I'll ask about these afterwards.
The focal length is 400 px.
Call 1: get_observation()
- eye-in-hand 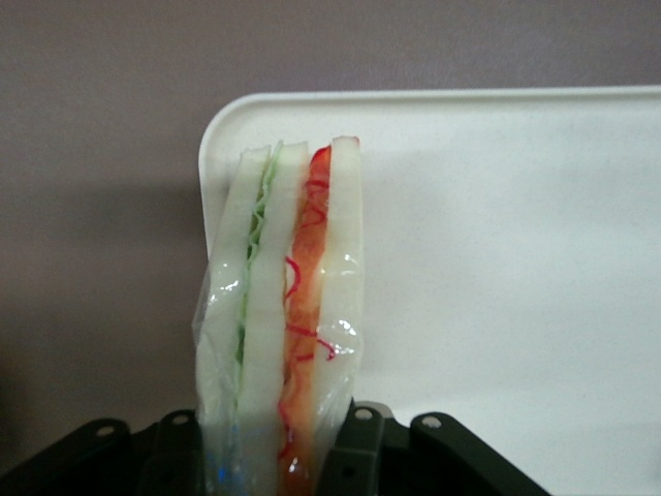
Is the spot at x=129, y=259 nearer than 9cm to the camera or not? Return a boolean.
false
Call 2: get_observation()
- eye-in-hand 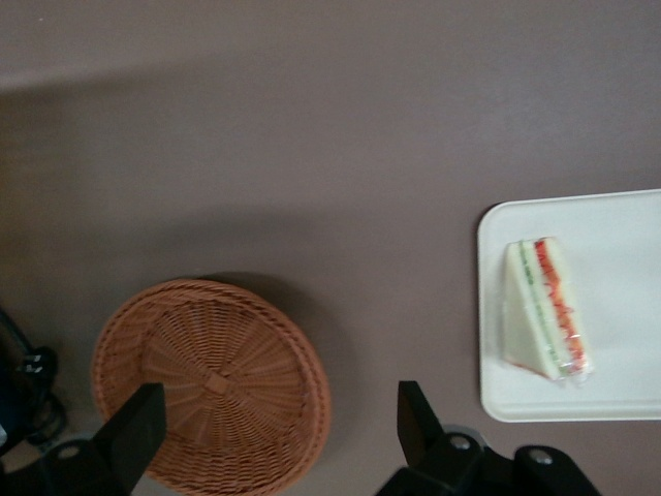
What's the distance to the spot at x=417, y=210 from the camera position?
44.6cm or so.
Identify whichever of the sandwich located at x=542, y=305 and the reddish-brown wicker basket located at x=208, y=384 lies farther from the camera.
I think the reddish-brown wicker basket.
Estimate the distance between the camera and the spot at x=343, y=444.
The camera is 52.4cm from the spot at x=343, y=444.
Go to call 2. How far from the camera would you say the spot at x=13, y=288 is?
The camera is 53.1cm from the spot at x=13, y=288.
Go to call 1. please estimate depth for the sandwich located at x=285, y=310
Roughly 12.4cm from the viewpoint.
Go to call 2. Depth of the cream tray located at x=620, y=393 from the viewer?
About 46.2cm.
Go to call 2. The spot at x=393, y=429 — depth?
About 51.1cm from the camera.
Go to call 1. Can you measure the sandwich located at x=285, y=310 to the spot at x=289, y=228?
Around 3.0cm.
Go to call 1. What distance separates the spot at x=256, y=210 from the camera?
That's 14.5cm.
